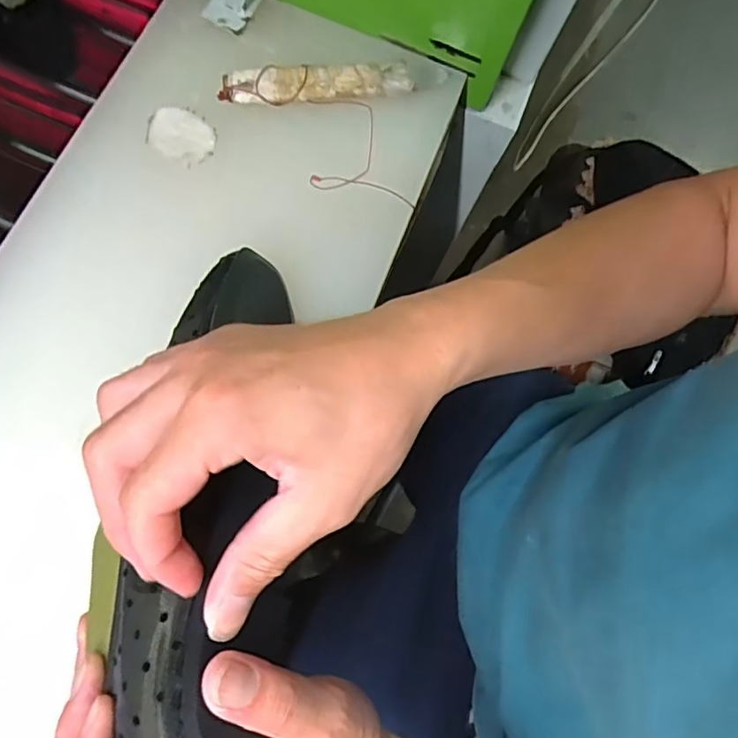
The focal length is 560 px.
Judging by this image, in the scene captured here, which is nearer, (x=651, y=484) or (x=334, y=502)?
(x=334, y=502)

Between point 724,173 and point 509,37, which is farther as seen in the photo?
point 509,37

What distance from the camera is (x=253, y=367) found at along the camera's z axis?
0.683 ft

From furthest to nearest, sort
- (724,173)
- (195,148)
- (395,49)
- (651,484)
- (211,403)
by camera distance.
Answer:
(395,49)
(195,148)
(724,173)
(651,484)
(211,403)

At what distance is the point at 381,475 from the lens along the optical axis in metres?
0.22

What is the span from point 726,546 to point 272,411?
0.19 meters

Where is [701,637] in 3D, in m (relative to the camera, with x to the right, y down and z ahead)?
(0.133, 0.108, 0.230)

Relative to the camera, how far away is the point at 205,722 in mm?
209

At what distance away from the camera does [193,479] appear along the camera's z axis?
0.664 feet

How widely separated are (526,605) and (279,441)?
0.23 meters

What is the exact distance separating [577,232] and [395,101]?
191 mm

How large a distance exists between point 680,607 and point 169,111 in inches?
16.49

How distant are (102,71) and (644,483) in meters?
0.52

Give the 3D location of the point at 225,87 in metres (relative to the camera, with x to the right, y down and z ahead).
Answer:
(-0.102, -0.200, 0.395)

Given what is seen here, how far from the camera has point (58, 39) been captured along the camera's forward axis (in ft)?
1.47

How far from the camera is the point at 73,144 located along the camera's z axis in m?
0.38

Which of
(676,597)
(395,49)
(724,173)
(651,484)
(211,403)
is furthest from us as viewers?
(395,49)

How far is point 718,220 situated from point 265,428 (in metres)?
0.28

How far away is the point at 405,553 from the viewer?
0.51 meters

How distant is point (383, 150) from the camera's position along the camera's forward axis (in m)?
0.40

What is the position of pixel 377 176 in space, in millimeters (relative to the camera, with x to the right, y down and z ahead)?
(6, -137, 399)

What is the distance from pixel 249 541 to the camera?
0.22m

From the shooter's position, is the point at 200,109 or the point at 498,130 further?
the point at 498,130
